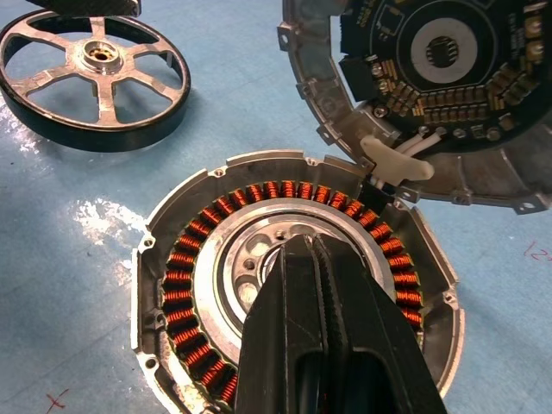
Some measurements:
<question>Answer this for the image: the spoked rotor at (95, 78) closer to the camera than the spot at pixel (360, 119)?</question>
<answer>No</answer>
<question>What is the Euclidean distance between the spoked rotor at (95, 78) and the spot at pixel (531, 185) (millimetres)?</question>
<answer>They're about 175 millimetres apart.</answer>
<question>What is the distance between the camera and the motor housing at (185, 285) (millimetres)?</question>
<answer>I'd estimate 107 millimetres.</answer>
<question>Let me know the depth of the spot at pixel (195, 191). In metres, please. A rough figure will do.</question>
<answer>Depth: 0.12 metres.</answer>
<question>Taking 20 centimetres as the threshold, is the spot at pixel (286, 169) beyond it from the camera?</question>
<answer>No</answer>
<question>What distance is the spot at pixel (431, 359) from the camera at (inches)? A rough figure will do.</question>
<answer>4 inches from the camera.</answer>
